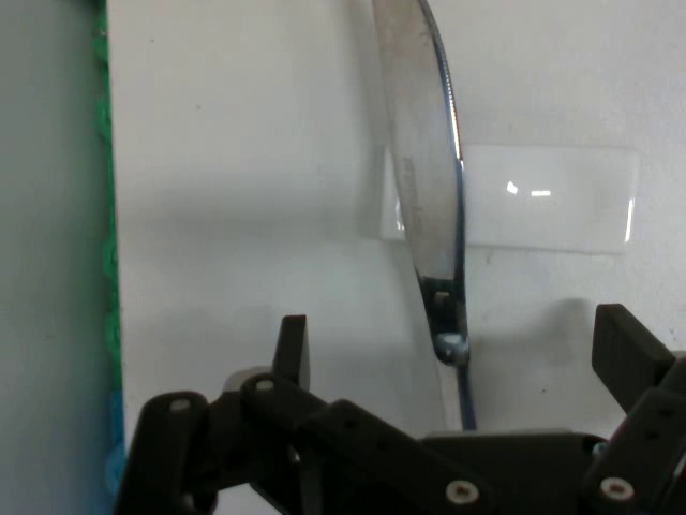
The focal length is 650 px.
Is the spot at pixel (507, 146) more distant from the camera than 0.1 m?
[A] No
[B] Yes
[B]

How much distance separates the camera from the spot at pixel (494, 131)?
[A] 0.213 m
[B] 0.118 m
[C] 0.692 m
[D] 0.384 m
[A]

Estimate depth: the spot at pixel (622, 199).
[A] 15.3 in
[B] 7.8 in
[B]

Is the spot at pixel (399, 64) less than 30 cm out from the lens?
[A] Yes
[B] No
[A]

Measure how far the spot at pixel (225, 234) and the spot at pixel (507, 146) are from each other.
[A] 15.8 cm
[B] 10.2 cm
[B]

